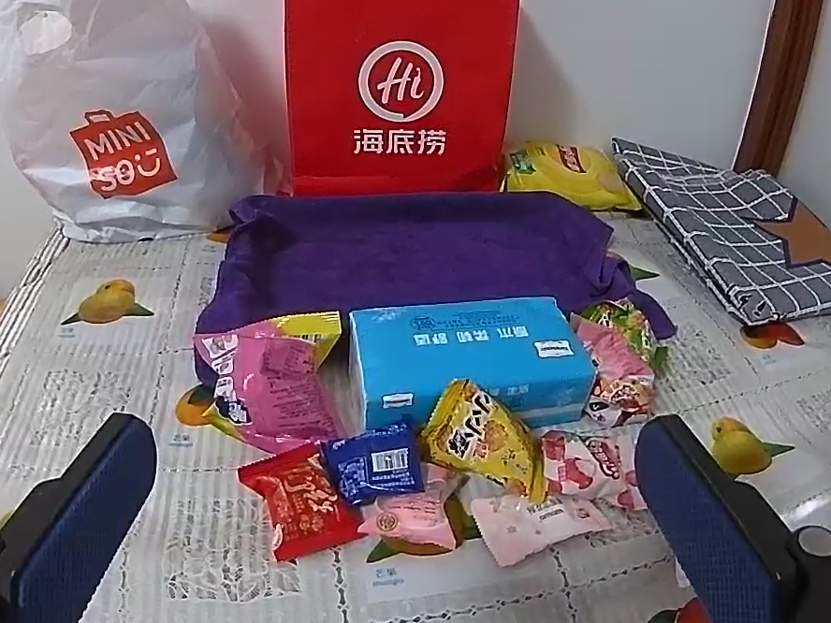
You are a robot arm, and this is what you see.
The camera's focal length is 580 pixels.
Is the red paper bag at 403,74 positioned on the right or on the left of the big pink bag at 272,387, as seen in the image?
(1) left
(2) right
2

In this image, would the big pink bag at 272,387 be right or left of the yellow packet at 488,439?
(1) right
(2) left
2

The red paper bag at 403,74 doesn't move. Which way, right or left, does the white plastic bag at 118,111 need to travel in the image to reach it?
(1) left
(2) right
2

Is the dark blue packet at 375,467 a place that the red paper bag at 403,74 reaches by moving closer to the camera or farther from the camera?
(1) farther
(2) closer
2

